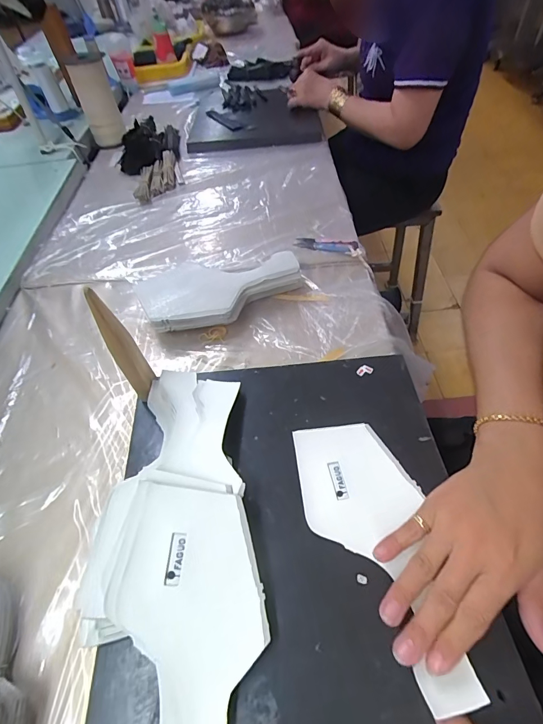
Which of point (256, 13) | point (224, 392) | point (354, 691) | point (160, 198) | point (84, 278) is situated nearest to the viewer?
point (354, 691)

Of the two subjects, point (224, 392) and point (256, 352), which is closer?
point (224, 392)

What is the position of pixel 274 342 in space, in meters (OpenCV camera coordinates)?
(0.003, -0.024, 0.459)

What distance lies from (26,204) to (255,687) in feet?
3.133

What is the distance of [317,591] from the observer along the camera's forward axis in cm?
28.3

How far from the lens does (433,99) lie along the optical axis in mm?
710

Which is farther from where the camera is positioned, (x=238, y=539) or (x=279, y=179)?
(x=279, y=179)

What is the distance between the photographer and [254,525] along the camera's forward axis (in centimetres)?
31.3

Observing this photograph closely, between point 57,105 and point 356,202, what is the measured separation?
2.515 ft

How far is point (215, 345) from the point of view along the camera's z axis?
18.13 inches

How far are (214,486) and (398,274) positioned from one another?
133.8cm

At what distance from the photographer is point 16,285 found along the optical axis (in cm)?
55.0

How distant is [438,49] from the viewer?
2.183 ft

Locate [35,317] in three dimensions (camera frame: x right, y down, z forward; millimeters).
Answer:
(-328, -62, 506)

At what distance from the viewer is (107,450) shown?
0.386 m

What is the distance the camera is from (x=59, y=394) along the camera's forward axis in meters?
0.431

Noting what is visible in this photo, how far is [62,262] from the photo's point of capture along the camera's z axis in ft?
1.888

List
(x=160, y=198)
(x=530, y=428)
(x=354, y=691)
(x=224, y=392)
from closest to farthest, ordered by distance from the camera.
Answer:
(x=354, y=691)
(x=530, y=428)
(x=224, y=392)
(x=160, y=198)

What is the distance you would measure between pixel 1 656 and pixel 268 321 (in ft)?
1.314

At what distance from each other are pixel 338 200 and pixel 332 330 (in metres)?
0.305

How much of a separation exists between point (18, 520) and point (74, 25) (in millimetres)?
1716

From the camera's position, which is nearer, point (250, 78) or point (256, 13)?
point (250, 78)

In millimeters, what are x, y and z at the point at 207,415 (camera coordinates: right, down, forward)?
(-63, 53, 358)
